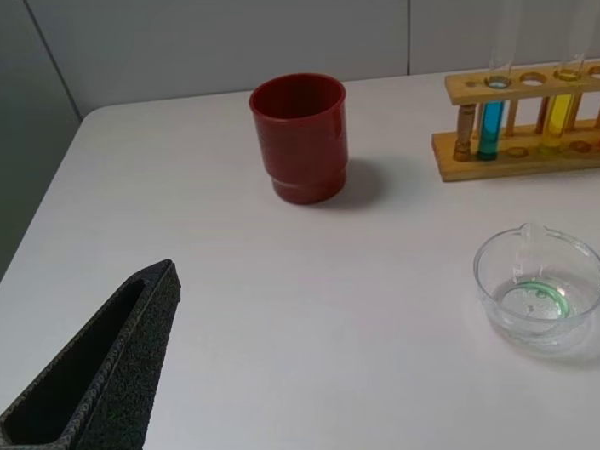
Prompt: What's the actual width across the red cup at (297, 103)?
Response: I'd say 7.3 centimetres.

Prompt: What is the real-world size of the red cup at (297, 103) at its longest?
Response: Estimated 11.4 centimetres.

